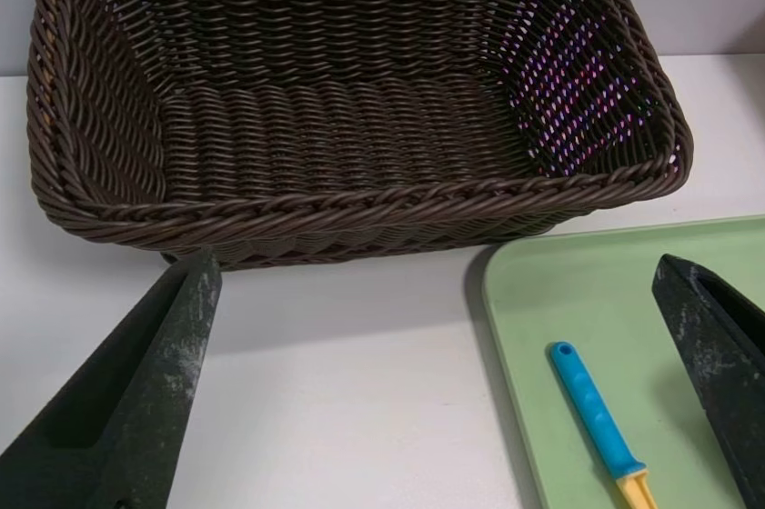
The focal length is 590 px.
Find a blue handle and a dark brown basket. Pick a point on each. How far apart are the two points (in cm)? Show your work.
Blue handle: pixel (622, 464), depth ~ 29.3 cm
Dark brown basket: pixel (299, 109), depth ~ 38.3 cm
Offset across the image ~ 27.0 cm
Depth offset = 38.3 - 29.3 = 9.0 cm
Distance = sqrt(offset across the image**2 + depth offset**2) = sqrt(27.0**2 + 9.0**2) = 28.5 cm
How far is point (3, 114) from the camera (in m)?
0.370
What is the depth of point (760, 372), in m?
0.085
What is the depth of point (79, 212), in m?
0.228
